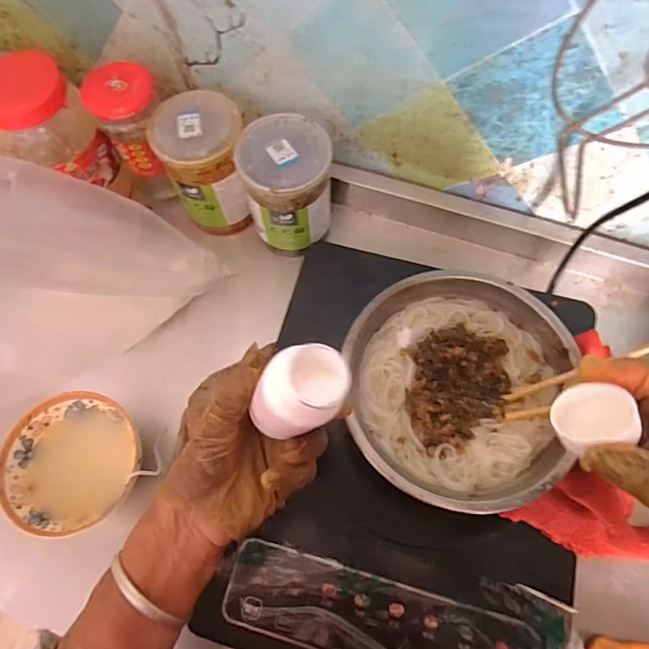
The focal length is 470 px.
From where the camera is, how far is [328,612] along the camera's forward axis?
1.149 feet

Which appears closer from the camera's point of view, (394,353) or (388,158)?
(394,353)

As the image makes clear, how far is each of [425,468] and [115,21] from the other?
1.614 feet

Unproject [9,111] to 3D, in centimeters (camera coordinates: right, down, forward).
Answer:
(-27.1, -18.3, 40.1)

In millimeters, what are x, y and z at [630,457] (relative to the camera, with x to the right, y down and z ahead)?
(130, 57, 199)

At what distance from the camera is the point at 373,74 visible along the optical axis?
40.3cm

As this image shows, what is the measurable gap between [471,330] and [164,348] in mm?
308

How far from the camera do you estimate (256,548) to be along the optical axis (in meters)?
0.37

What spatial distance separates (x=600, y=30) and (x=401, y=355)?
0.26 m

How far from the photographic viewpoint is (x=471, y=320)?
1.299 feet

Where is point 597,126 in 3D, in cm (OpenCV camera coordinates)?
(21.6, -15.7, 37.1)

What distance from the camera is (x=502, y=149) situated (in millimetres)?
419

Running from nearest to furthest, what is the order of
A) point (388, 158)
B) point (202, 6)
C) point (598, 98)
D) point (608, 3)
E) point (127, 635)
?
point (127, 635) < point (608, 3) < point (598, 98) < point (202, 6) < point (388, 158)

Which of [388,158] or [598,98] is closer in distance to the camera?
[598,98]

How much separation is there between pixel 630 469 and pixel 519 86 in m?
0.30

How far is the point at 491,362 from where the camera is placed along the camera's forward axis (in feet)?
1.24

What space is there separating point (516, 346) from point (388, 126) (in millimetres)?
236

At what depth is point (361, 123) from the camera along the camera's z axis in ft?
1.48

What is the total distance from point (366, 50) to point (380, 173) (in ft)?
0.44

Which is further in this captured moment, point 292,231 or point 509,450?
point 292,231

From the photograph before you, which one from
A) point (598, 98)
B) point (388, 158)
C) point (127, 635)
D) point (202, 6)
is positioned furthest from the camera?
point (388, 158)

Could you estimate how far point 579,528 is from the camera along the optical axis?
1.178 ft

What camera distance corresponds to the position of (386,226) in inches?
21.14
